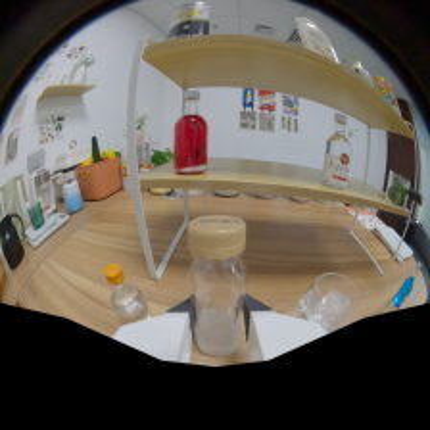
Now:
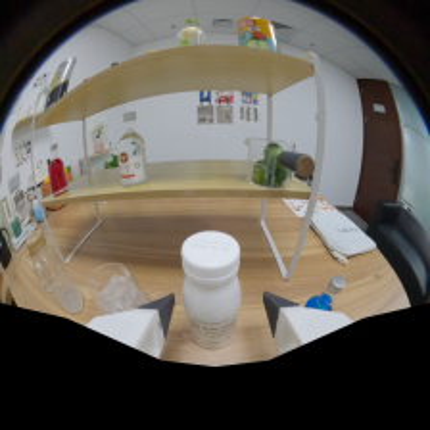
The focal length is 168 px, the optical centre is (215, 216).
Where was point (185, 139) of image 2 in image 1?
[226, 142]
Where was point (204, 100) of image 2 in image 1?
[247, 106]
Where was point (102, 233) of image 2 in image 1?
hidden
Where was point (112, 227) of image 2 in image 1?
hidden
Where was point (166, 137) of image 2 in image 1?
hidden
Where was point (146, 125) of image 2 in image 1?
hidden
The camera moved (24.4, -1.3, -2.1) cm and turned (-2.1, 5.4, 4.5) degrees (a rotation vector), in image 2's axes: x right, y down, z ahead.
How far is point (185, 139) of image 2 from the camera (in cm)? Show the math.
In image 1: (226, 142)
Lens distortion: too large to triangulate
Depth by eye ≈ 181.9 cm
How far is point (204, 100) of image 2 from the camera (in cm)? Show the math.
In image 1: (247, 106)
Lens distortion: too large to triangulate
Depth by eye ≈ 160.1 cm
